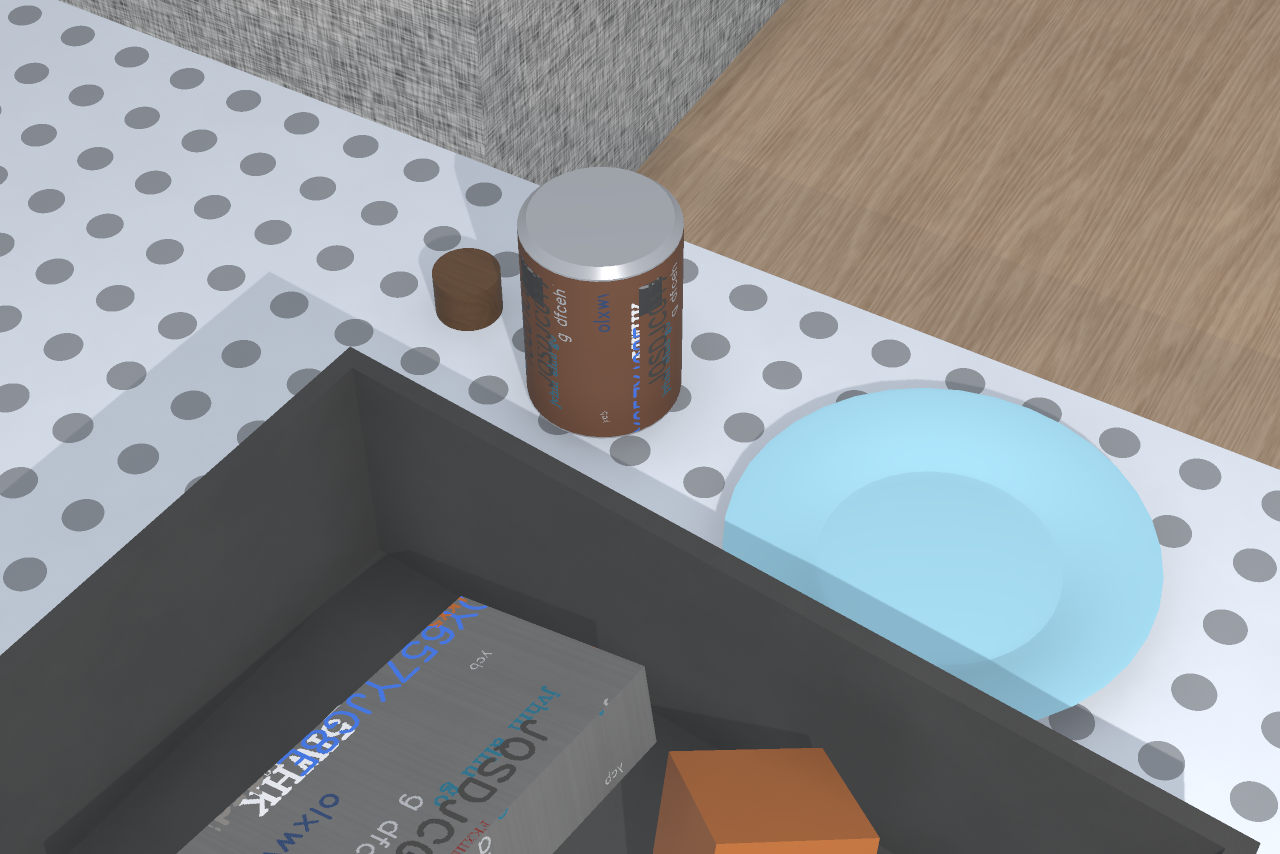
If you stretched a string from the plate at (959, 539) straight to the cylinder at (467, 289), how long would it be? ~0.267 metres
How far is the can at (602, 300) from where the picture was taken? ~0.903 metres
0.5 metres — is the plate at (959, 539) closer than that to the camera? No
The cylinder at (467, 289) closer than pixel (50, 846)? No
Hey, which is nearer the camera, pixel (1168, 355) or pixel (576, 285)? Pixel (576, 285)
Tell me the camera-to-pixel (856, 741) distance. ~0.786 metres
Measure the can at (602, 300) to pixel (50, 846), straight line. ~0.320 metres
